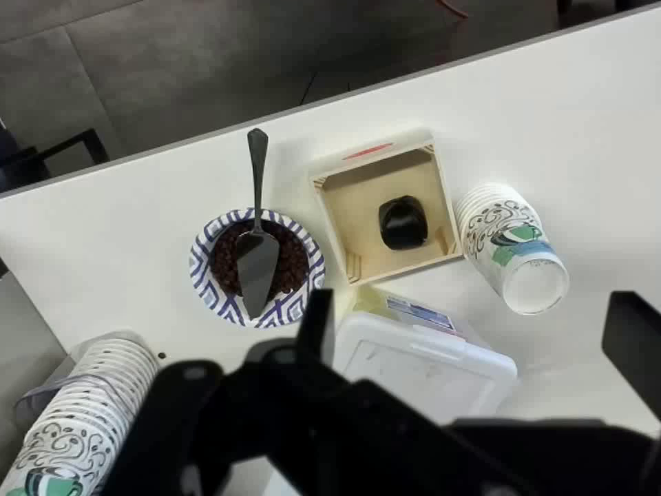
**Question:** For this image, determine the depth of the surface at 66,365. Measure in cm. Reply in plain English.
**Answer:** Depth: 66.5 centimetres.

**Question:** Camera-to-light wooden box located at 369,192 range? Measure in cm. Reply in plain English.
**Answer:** It's 56.3 centimetres away.

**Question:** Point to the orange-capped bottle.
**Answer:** I can't answer that: there isn't an orange-capped bottle in the photo.

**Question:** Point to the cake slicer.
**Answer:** 258,271

